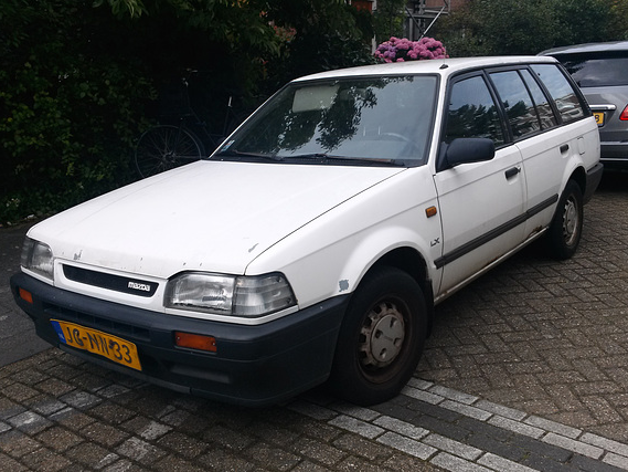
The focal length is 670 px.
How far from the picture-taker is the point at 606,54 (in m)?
7.56

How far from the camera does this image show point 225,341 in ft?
8.64

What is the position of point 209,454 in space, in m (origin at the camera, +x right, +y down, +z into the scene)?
(-0.46, 0.96, 2.94)

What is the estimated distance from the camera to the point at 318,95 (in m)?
4.32

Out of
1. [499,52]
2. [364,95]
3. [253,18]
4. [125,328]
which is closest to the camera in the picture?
[125,328]

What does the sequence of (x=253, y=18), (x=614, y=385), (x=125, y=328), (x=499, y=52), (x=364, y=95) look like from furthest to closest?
(x=499, y=52) > (x=253, y=18) > (x=364, y=95) > (x=614, y=385) > (x=125, y=328)

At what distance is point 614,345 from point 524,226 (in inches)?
40.0

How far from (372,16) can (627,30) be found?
450 inches

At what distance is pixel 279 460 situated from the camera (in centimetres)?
288

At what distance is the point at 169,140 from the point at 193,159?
33cm

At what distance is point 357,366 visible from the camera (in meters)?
3.11

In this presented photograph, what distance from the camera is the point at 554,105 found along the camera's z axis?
519cm

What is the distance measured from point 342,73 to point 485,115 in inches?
38.6

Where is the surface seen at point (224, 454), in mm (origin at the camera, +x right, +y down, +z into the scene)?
(-393, 962, 2936)

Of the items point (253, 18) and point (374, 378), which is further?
point (253, 18)

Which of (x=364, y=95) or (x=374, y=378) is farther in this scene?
(x=364, y=95)

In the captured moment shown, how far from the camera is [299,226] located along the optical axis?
9.53 ft

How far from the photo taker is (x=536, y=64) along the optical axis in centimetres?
526

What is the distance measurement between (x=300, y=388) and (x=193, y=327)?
540 millimetres

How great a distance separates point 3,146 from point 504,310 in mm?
4776

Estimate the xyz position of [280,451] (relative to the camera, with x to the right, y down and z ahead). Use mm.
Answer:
(-146, 951, 2945)

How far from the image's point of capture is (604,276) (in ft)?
16.8

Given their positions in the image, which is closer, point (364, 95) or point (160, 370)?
point (160, 370)
